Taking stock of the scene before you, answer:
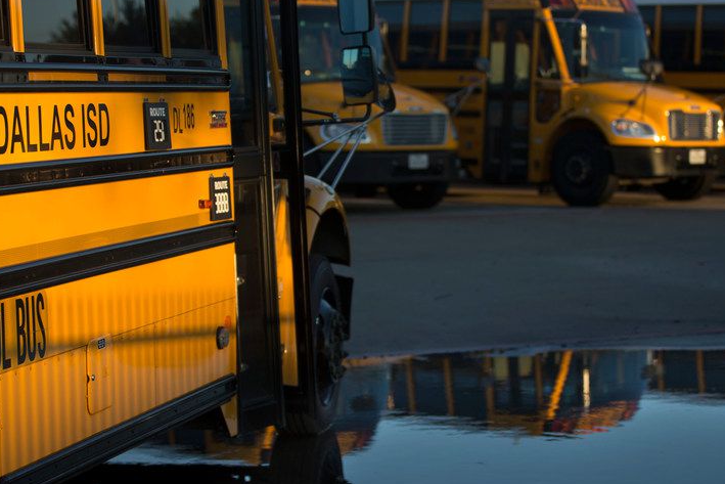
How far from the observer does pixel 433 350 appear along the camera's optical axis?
10085 millimetres

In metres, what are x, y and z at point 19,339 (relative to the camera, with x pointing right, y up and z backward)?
(-0.96, -0.27, -4.77)

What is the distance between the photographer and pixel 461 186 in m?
26.4

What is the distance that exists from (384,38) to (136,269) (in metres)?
16.3

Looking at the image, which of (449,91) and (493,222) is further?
(449,91)

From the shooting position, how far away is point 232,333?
651cm

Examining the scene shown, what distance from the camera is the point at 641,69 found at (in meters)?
20.8

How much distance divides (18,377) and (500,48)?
17.8m

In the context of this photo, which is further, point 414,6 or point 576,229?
point 414,6

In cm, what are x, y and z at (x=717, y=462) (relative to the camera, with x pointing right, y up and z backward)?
(145, -90, -689)

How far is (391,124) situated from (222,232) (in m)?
13.5

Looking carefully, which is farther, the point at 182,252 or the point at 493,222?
the point at 493,222

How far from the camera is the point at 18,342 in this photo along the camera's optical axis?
4762 mm

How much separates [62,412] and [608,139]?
52.4ft

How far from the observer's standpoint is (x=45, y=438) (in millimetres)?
4954

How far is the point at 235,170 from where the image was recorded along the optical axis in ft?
21.7

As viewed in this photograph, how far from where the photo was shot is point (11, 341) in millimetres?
4723

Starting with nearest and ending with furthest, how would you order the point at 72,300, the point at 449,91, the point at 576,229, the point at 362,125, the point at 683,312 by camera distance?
1. the point at 72,300
2. the point at 362,125
3. the point at 683,312
4. the point at 576,229
5. the point at 449,91

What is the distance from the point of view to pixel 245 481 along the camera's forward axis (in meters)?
6.86

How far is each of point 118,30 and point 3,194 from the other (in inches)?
44.0

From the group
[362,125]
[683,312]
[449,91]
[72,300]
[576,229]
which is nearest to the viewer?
[72,300]

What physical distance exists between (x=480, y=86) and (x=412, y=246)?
22.2ft

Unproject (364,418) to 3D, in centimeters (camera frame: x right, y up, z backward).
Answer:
(1, -84, -809)
